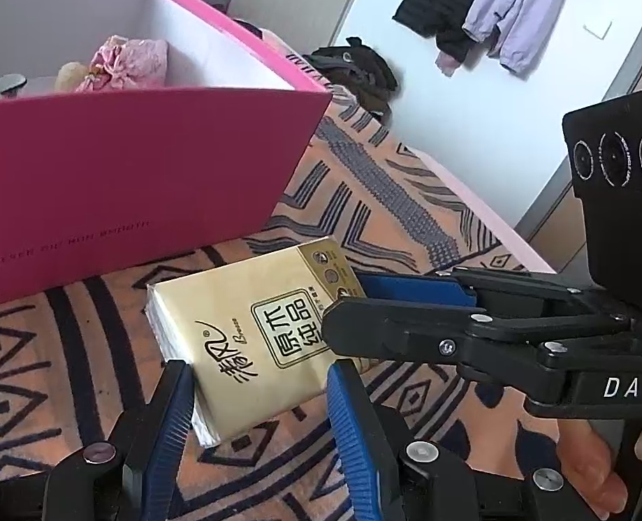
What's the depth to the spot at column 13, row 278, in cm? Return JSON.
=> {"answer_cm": 15.7}
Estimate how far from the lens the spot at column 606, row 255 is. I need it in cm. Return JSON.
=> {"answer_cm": 16.2}
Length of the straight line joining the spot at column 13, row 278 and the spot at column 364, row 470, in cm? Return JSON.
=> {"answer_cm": 16.9}
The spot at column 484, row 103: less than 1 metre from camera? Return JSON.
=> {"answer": false}
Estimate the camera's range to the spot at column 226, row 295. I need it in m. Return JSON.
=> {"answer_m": 0.132}
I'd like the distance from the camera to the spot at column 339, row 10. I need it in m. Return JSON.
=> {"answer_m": 1.743}
